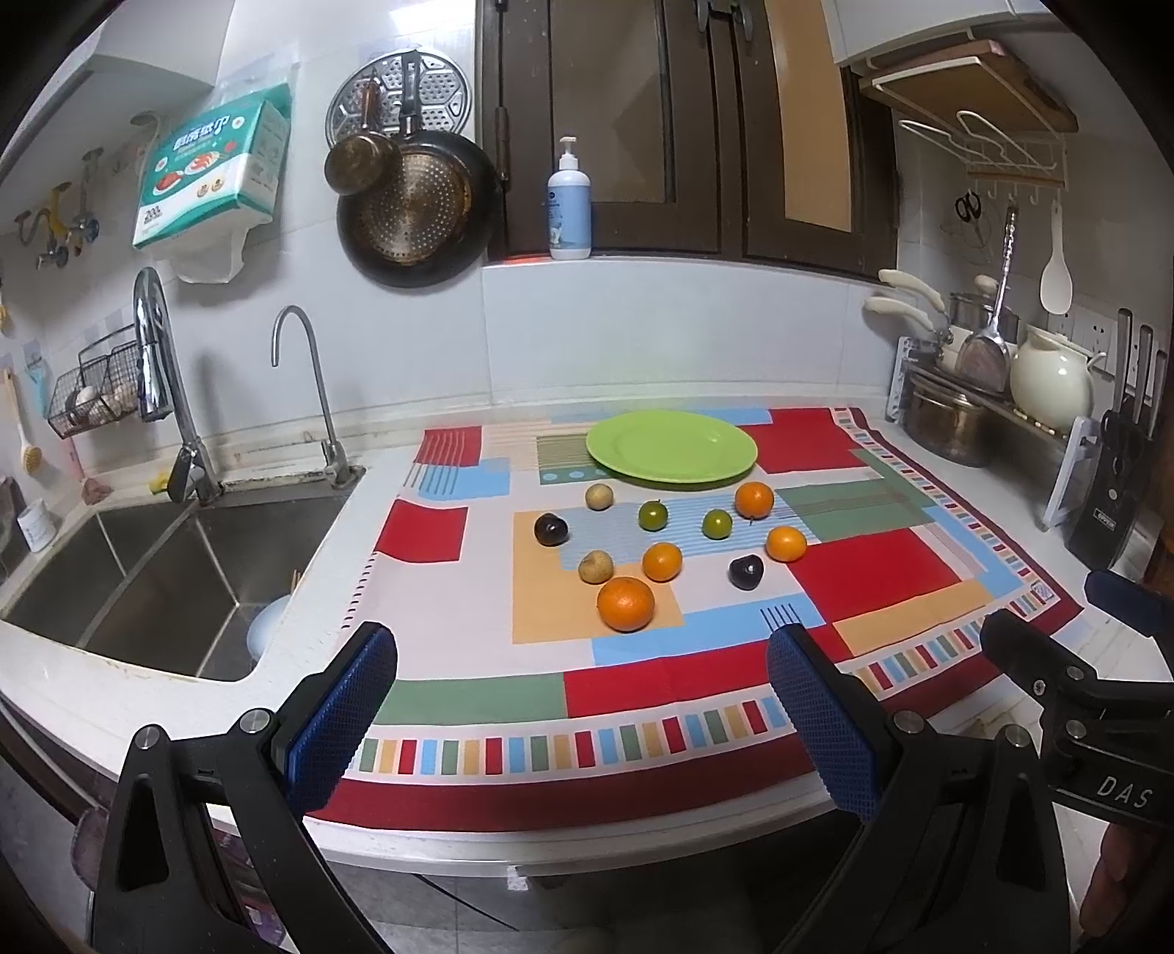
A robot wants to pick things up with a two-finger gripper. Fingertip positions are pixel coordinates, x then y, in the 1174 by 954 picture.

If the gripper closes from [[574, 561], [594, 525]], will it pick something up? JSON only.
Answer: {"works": false, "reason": "misses"}

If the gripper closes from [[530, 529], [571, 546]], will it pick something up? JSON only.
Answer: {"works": true}

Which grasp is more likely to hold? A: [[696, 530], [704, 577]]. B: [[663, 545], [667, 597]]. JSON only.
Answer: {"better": "B", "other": "misses"}

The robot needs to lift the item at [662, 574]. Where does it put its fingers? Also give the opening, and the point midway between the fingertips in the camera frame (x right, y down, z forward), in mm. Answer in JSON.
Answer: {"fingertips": [[631, 567], [693, 574]], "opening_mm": 52, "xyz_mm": [66, 60, 367]}

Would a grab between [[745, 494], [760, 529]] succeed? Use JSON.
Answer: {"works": true}

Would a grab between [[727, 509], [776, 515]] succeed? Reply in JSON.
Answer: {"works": true}

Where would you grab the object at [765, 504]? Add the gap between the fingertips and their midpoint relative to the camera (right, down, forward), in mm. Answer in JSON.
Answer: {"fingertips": [[715, 507], [788, 514]], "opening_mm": 78, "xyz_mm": [174, 13, 438]}

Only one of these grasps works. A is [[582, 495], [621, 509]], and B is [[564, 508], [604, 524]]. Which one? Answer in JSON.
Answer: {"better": "A", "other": "misses"}

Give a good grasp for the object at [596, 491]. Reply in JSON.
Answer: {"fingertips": [[572, 502], [627, 505]]}

